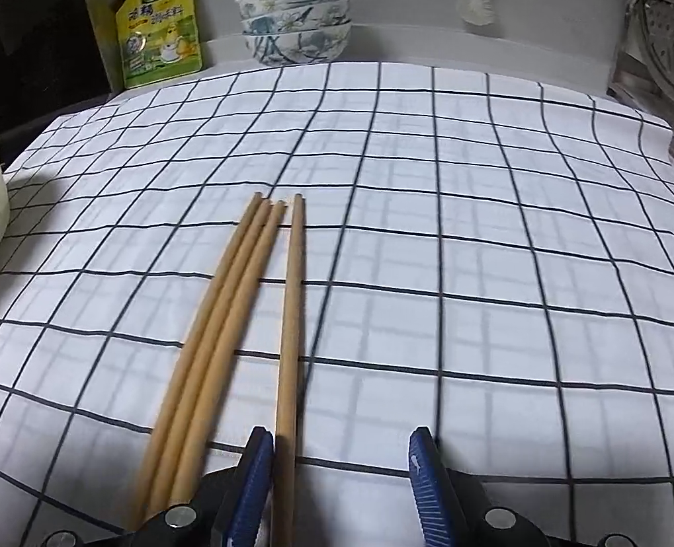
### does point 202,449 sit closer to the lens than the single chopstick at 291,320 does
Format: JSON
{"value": true}

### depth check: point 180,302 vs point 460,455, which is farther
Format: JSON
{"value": "point 180,302"}

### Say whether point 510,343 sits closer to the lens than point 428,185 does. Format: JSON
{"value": true}

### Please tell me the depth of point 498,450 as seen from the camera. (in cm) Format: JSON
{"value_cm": 11.4}

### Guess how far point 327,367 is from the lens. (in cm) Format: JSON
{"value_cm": 14.2}

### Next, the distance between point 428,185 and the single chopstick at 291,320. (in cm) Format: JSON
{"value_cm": 12.0}

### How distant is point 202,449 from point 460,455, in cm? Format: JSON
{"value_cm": 8.4}

